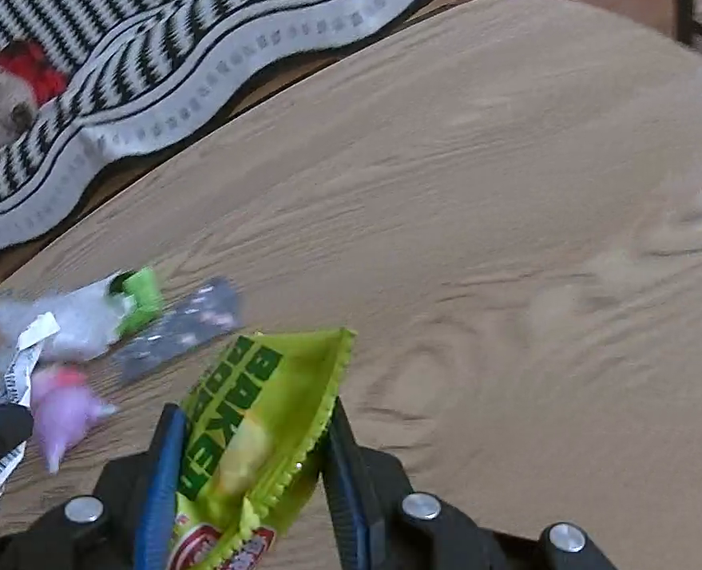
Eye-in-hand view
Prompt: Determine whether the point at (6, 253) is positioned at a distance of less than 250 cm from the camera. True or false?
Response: True.

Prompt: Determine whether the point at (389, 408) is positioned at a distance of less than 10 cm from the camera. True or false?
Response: False.

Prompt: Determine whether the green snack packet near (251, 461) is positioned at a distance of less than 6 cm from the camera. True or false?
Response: False.

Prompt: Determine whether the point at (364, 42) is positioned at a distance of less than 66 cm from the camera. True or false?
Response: False.

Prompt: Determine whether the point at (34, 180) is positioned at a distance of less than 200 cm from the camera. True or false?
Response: True.

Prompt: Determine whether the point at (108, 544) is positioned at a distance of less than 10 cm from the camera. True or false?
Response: True.

